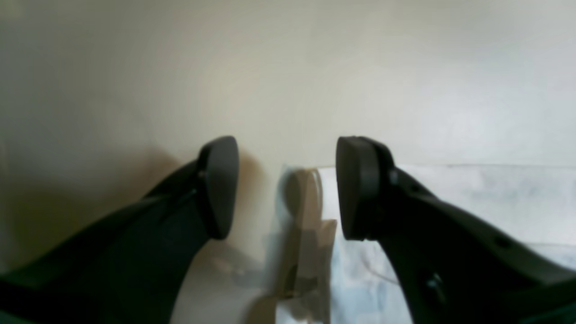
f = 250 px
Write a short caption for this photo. Robot gripper reaching for white fabric
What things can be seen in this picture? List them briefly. Two black gripper fingers, white cloth, pale flat surface
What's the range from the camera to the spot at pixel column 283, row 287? Approximately 187 millimetres
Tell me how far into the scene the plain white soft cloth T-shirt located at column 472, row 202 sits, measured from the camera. Approximately 169 millimetres
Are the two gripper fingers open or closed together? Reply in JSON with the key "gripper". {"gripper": "open"}
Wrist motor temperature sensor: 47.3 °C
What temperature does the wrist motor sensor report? 47.3 °C
